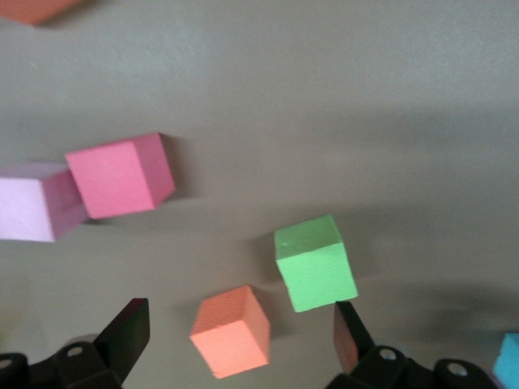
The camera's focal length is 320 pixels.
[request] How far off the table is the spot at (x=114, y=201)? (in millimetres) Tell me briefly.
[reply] Its height is 59 mm.
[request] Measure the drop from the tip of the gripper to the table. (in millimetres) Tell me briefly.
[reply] The drop is 171 mm.
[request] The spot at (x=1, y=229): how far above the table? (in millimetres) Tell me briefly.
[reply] It's 59 mm up.
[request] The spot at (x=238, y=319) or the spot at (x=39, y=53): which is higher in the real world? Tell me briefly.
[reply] The spot at (x=238, y=319) is higher.
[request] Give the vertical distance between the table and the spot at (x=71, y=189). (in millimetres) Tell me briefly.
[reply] It's 21 mm up.
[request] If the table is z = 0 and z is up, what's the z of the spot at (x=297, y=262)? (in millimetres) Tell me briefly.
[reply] It's 59 mm up.
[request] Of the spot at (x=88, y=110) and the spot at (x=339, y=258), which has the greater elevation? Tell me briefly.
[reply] The spot at (x=339, y=258) is higher.
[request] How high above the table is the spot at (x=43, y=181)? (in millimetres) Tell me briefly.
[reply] It's 54 mm up.
